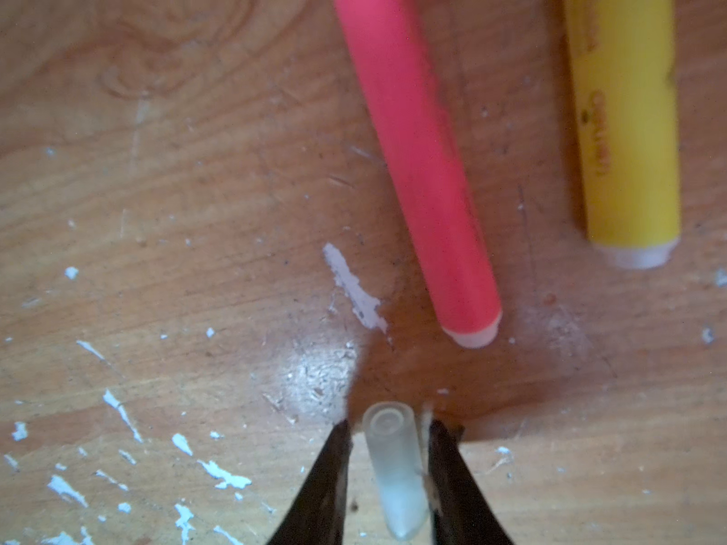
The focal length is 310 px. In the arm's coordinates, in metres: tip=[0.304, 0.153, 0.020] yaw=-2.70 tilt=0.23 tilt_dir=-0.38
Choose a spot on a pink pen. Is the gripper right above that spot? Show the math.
Pink pen: at (416, 165)
Going straight down, the gripper lands at: (385, 438)
Gap right in the picture ≈ 0.008 m
Gap up in the picture ≈ 0.075 m
Picture right, in the arm's axes = (cos(yaw), sin(yaw)) = (cos(-2.70), sin(-2.70)) = (-0.904, -0.427)
Picture up, in the arm's axes = (-sin(yaw), cos(yaw)) = (0.427, -0.904)
Move = gap right × picture right + gap up × picture up = 0.008 × (-0.904, -0.427) + 0.075 × (0.427, -0.904) = (0.025, -0.071) m
Goal = tip + move = (0.304, 0.153) + (0.025, -0.071) = (0.329, 0.082) m
Length of the move = √(0.025² + (-0.071)²) = 0.075 m
Lined up (within 0.02 m)? 0.075 ≥ 0.02, so no
